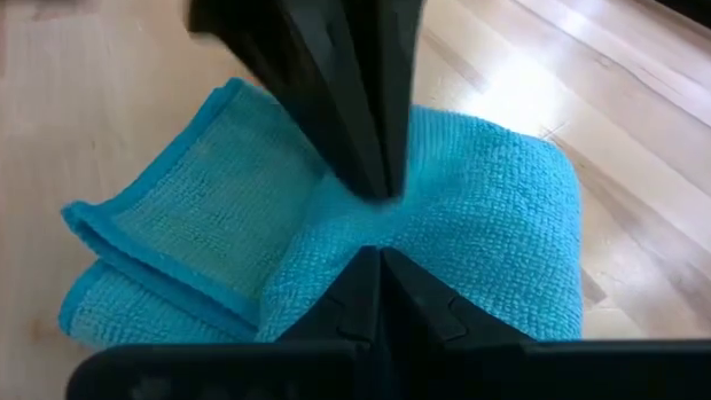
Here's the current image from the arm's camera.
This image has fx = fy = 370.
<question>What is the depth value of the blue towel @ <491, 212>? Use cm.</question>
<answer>10.2 cm.</answer>
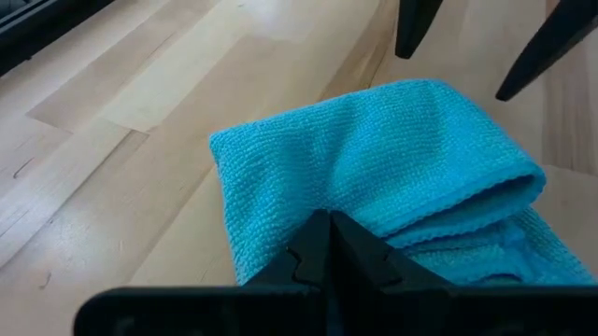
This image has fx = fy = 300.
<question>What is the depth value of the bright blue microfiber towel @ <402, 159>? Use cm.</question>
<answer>10.7 cm.</answer>
